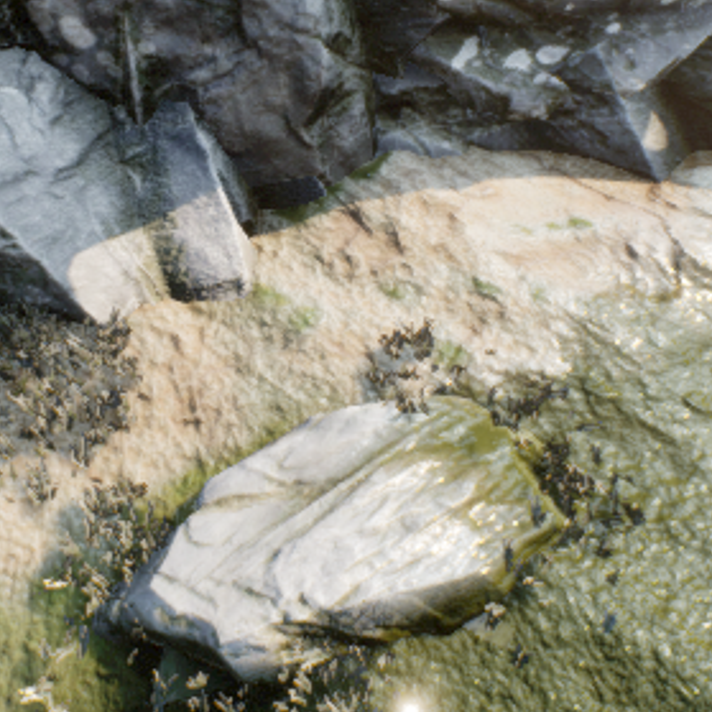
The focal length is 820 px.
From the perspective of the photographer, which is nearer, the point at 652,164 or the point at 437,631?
the point at 437,631

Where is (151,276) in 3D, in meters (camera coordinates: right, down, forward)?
(-2.37, -0.94, 9.19)

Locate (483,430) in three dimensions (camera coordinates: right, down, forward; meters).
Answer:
(1.20, 0.64, 8.68)

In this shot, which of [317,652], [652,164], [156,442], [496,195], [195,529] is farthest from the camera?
[652,164]

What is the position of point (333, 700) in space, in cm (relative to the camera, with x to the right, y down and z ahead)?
(-26, 268, 730)

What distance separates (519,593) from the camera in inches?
307

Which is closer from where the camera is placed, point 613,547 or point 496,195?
point 613,547

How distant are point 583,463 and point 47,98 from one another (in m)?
6.83

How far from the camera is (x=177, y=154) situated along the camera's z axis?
9138mm

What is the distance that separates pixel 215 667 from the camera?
24.2 feet

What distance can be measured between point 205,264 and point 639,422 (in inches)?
192

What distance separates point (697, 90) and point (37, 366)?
384 inches

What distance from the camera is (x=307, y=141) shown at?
9765 mm

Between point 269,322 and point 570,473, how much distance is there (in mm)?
3392

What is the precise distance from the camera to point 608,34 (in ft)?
35.7

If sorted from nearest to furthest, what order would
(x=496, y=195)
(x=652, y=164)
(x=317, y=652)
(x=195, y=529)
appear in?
(x=317, y=652)
(x=195, y=529)
(x=496, y=195)
(x=652, y=164)

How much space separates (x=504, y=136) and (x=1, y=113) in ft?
22.2

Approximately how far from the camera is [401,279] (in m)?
9.78

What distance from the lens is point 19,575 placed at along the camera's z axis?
25.7 feet

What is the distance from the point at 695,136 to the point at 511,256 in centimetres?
433

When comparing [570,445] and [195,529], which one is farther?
[570,445]

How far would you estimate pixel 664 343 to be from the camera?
9833 mm

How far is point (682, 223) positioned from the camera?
10942 millimetres
